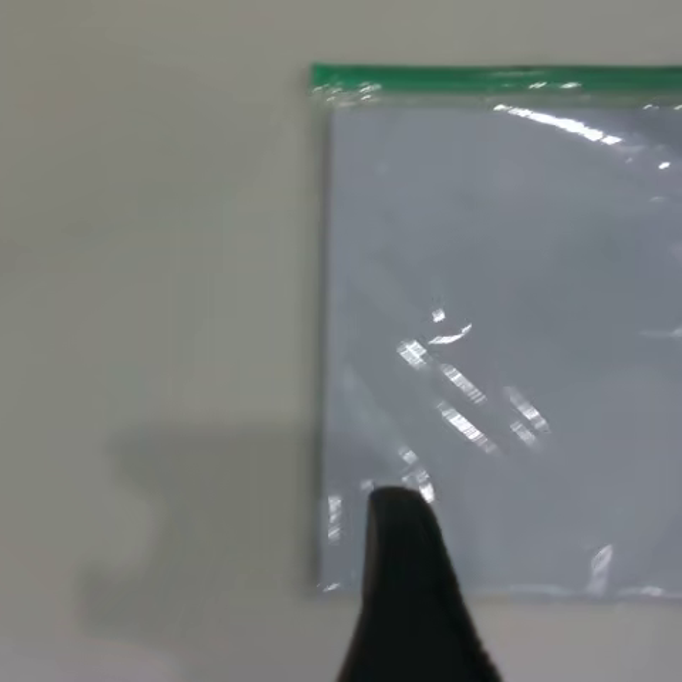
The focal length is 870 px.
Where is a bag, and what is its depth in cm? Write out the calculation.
Location: (507, 326)
Endpoints: (501, 67), (501, 594)
Size in pixels = 594 − 67 = 527 px
True size ≈ 23.7 cm
Depth = focal length × true size / size in pixels = 870 × 23.7 / 527 = 39.1 cm
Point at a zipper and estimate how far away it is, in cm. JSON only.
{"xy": [493, 77], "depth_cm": 40.3}
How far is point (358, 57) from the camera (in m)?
0.416
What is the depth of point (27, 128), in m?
0.415
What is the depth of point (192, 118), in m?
0.413
